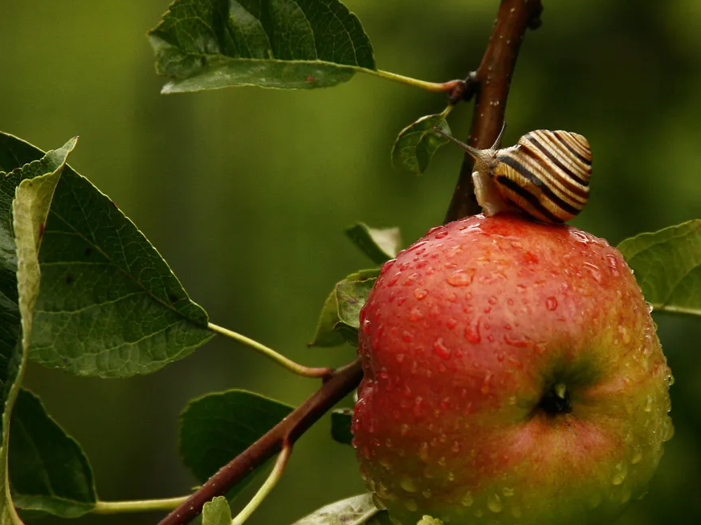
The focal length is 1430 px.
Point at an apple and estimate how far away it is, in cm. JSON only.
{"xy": [510, 387], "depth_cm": 26.8}
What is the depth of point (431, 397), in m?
0.269
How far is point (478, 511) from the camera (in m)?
0.269
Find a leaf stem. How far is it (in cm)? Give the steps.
Location: (272, 354)
Endpoints: (208, 324), (324, 376)
Size in pixels = sqrt((324 - 208)^2 + (376 - 324)^2) = 127 px
Actual size: about 2.9 cm
Depth = focal length * actual size / size in pixels = 1430 * 2.9 / 127 = 32.7 cm
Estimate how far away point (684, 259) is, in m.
0.329
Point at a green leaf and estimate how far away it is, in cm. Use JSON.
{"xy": [30, 289], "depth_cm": 25.9}
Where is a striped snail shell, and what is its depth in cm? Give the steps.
Location: (533, 176)
Endpoints: (472, 174), (590, 176)
Size in pixels = sqrt((590 - 472)^2 + (176 - 174)^2) = 118 px
Actual size: about 2.4 cm
Depth = focal length * actual size / size in pixels = 1430 * 2.4 / 118 = 29.1 cm
